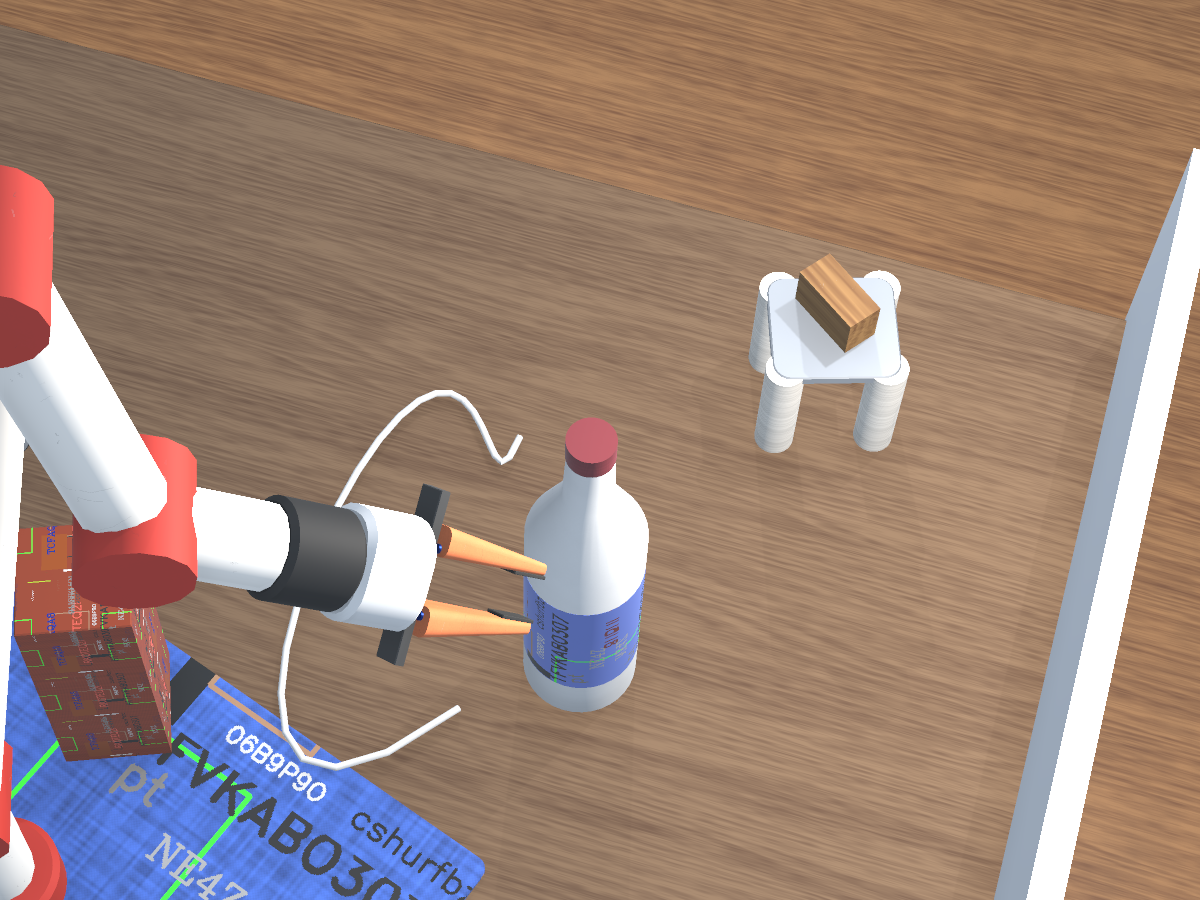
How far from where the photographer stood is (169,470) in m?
1.111

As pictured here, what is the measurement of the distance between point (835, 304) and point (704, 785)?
0.333 m

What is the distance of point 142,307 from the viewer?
5.882 feet

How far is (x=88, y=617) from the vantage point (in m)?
1.453

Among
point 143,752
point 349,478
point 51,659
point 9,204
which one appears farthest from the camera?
point 349,478

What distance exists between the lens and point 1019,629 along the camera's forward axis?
1.687m

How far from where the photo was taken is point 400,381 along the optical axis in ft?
5.803

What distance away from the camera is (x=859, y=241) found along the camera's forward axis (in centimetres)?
283.5

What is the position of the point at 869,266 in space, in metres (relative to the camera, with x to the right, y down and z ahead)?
(0.200, -0.136, 1.829)

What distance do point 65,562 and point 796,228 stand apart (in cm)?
151.0

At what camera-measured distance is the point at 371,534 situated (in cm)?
117.9

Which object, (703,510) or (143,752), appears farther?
(703,510)

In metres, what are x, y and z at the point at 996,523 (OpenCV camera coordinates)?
(0.277, 0.051, 1.727)

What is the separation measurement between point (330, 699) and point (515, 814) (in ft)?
0.486

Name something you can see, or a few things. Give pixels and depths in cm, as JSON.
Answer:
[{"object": "box", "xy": [89, 657], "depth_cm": 148.3}]

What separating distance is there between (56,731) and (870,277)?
24.73 inches

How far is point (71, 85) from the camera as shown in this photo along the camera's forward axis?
6.197ft

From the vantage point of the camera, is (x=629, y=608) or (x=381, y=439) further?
(x=381, y=439)
